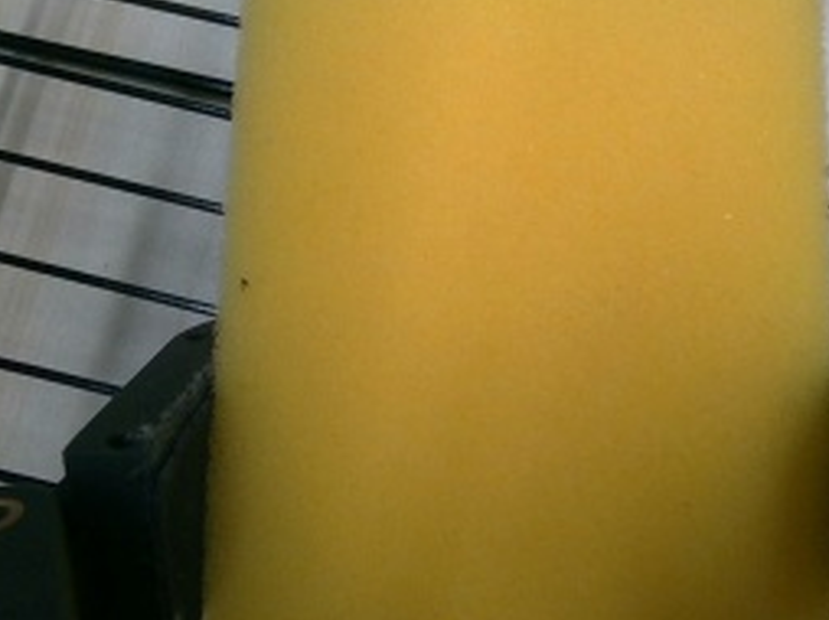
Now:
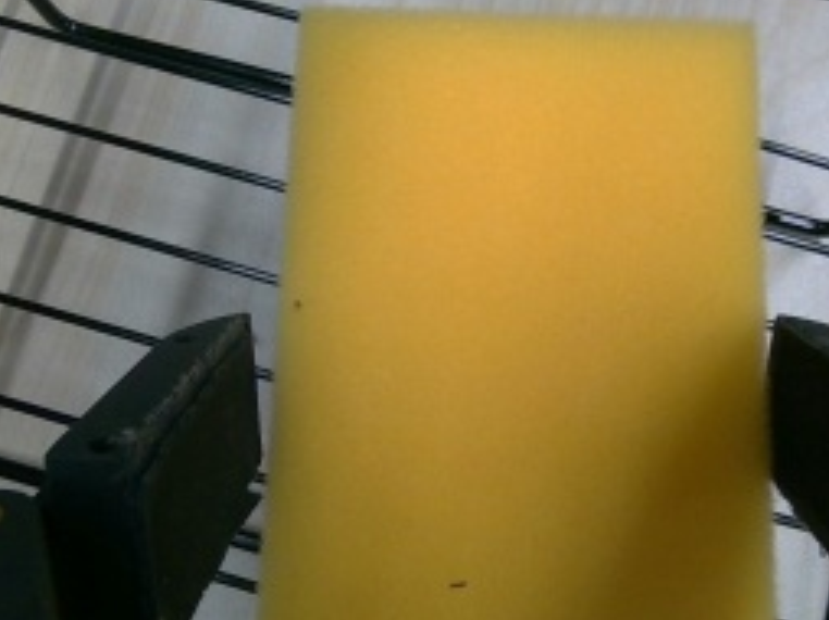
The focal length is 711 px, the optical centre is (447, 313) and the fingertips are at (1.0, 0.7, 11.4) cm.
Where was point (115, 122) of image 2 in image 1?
[31, 139]
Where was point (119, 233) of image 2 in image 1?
[37, 264]
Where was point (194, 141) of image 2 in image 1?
[118, 155]
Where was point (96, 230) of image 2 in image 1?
[12, 261]
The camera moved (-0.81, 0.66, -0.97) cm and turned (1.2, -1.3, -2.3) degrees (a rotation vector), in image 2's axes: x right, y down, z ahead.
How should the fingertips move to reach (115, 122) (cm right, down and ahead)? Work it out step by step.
Match in image 1: (31, 139)
Lens distortion: small
With the camera's turn undone = (31, 139) rotated by (-1.2, 1.3, 2.3) degrees = (61, 141)
Parallax in x = 61 - 115 = -54 px
Pixels from centre = 61 - 447 = -386 px
Depth = (focal length · move right - pixels from centre · move ahead) / parallax = (711 · (-0.81) - (-386) · (-0.97)) / (-54) = (-575.91 - 374.42) / (-54) = -950.33 / (-54) = 17.6 cm
Right of the camera = (x - centre x) · depth / focal length = (115 - 447) · 17.6 / 711 = -8.2 cm
Down from the camera = (y - centre y) · depth / focal length = (122 - 313) · 17.6 / 711 = -4.7 cm
Offset = (right, down, depth) - fingertips = (-8.2, -4.7, 17.6) - (1.0, 0.7, 11.4) = (-9.2, -5.4, 6.2) cm
Is that point where the fingertips would close? no
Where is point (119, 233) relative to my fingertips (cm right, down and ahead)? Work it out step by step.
Match in image 1: (37, 264)
Lens distortion: small
With the camera's turn undone = (37, 264) rotated by (-1.2, 1.3, 2.3) degrees = (61, 264)
Parallax in x = 61 - 119 = -58 px
Pixels from centre = 61 - 447 = -386 px
Depth = (focal length · move right - pixels from centre · move ahead) / parallax = (711 · (-0.81) - (-386) · (-0.97)) / (-58) = (-575.91 - 374.42) / (-58) = -950.33 / (-58) = 16.4 cm
Right of the camera = (x - centre x) · depth / focal length = (119 - 447) · 16.4 / 711 = -7.6 cm
Down from the camera = (y - centre y) · depth / focal length = (233 - 313) · 16.4 / 711 = -1.8 cm
Offset = (right, down, depth) - fingertips = (-7.6, -1.8, 16.4) - (1.0, 0.7, 11.4) = (-8.6, -2.5, 5.0) cm
Is that point where the fingertips would close? no
